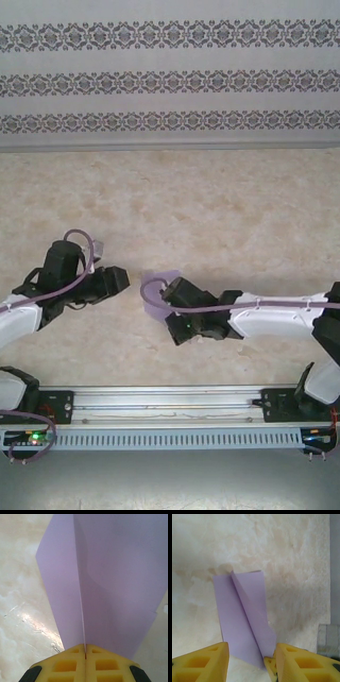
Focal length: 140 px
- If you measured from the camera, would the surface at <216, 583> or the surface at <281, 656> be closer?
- the surface at <281, 656>
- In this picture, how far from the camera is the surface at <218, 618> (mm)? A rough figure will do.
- 170 mm
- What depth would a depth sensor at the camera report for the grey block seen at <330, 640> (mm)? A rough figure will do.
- 150 mm
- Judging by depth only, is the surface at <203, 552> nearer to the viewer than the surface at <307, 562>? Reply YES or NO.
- YES
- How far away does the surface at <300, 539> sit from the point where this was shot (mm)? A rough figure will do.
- 366 mm
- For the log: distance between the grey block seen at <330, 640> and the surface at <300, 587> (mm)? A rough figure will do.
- 231 mm
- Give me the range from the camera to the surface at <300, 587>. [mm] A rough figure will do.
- 366 mm
